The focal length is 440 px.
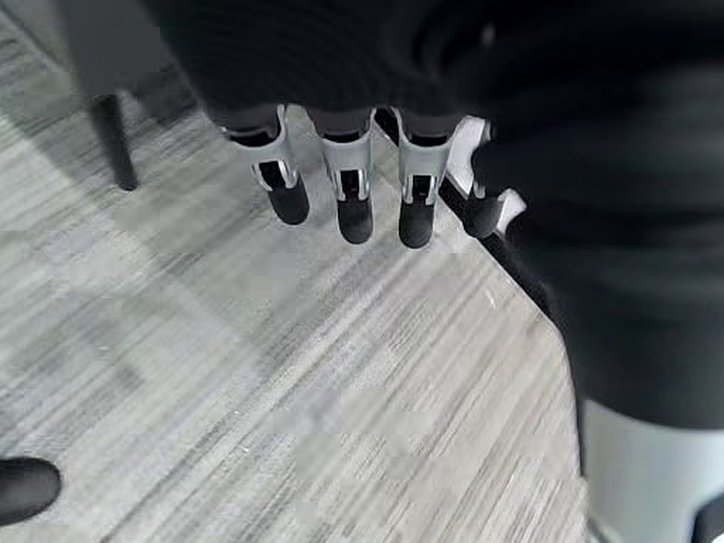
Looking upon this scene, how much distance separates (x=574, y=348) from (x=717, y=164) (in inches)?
1.28

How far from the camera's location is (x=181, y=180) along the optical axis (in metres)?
0.627

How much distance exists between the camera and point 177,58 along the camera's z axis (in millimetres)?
83

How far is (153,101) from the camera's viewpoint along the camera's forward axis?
64.5cm

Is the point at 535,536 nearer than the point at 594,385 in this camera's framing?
No

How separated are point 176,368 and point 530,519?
60.5 centimetres

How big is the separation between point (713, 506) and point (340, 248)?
2.101ft

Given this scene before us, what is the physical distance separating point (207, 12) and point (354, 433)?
1.998 feet

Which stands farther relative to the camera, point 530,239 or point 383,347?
point 383,347

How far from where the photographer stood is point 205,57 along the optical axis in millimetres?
79

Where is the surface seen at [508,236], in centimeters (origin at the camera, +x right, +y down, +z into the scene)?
(2.3, -0.5, 6.9)

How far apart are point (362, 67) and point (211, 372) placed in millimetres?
555

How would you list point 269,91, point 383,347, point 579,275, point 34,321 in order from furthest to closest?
point 383,347 → point 34,321 → point 269,91 → point 579,275

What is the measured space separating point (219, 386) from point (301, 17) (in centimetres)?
56.0

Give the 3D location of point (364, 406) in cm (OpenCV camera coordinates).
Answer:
(0.3, 19.8, 63.3)

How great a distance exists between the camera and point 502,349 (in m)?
0.767

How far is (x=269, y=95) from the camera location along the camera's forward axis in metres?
0.086

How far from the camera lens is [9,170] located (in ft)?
1.815

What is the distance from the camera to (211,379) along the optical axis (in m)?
0.566

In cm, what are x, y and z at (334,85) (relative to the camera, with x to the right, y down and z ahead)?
(-0.4, -3.1, 7.8)

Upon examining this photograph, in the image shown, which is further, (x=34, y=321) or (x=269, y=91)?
(x=34, y=321)

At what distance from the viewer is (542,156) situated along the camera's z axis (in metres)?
0.055

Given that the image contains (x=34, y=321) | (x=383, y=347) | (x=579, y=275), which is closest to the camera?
(x=579, y=275)
